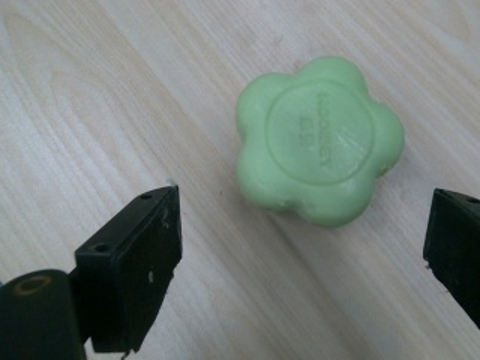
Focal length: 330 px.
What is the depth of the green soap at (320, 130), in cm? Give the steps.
Real span ≈ 6.2 cm
Endpoints: (320, 59), (320, 224)
Span in the image = 224 - 59 = 165 px
Depth = focal length · real span / span in the image = 330 · 6.2 / 165 = 12.4 cm
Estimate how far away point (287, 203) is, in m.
0.116
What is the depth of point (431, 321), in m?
0.144
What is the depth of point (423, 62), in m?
0.158
